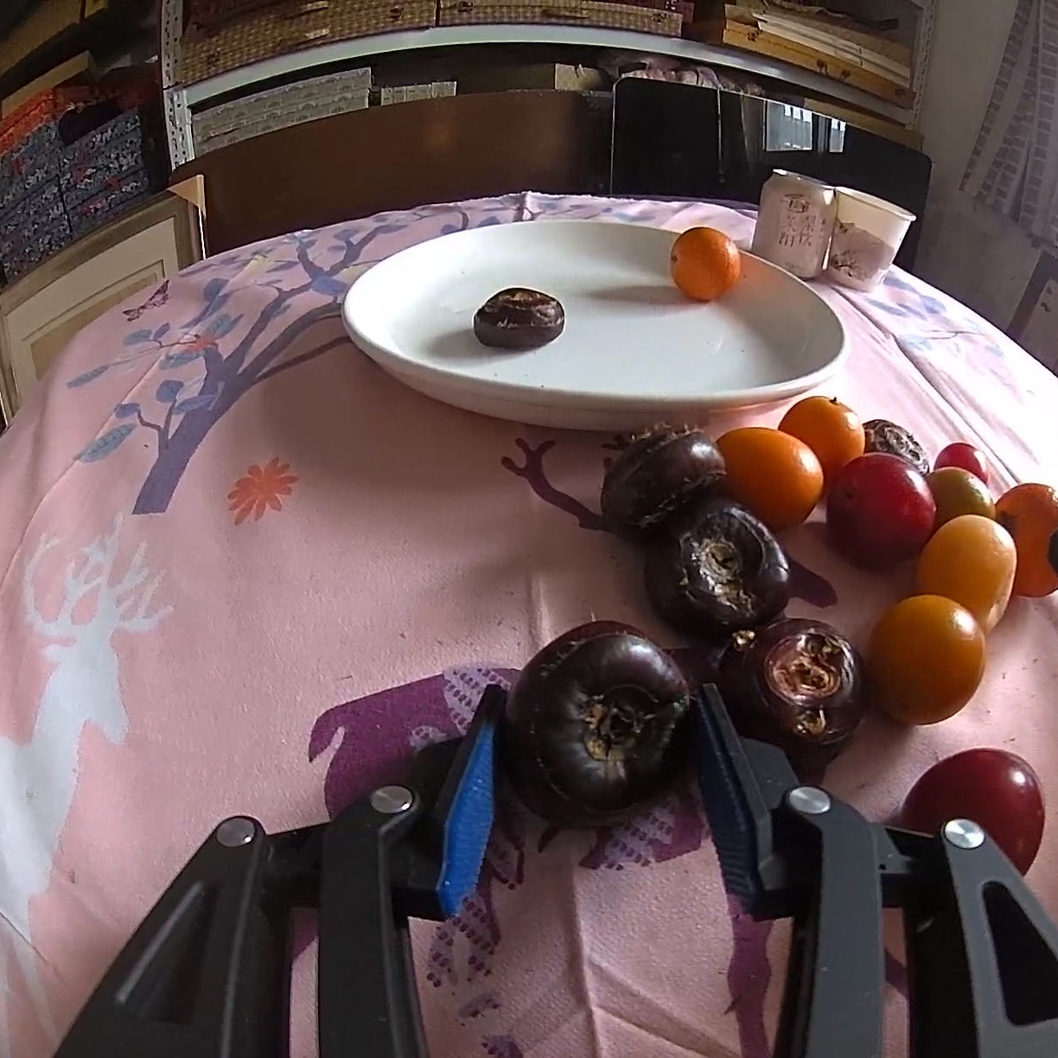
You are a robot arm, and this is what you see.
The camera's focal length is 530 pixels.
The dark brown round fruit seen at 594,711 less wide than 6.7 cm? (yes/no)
yes
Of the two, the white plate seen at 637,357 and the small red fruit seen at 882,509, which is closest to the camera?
small red fruit
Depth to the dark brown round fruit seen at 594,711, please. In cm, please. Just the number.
10.6
